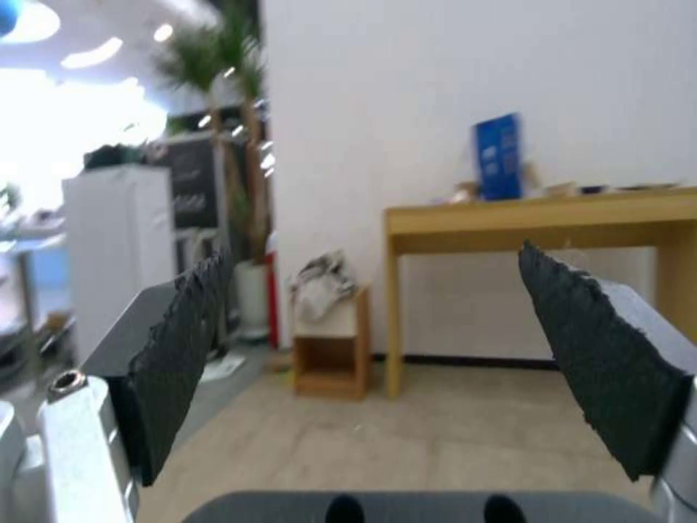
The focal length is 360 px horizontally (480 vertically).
Input: Are the camera and point (290, 148) less than 3.5 meters apart? Return a boolean.
Output: true
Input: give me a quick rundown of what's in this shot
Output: An open gripper with dark pads faces a room with a wooden table by a white wall, a small wooden cabinet with cloth on top, and a tall potted plant and white cabinet on the left.
Input: So which is further, point (412, 50) or the wooden table seen at (537, 211)?
Output: point (412, 50)
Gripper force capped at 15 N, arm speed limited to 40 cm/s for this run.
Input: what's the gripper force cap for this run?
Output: 15 N
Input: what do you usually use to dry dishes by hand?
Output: a dish towel
Input: What's the spatial distance between the wooden table seen at (537, 211) and point (412, 50)?
Output: 1.06 meters
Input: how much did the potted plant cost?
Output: can't tell from the photo
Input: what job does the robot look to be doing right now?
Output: No clear task yet, the gripper is just open and empty, facing the room.
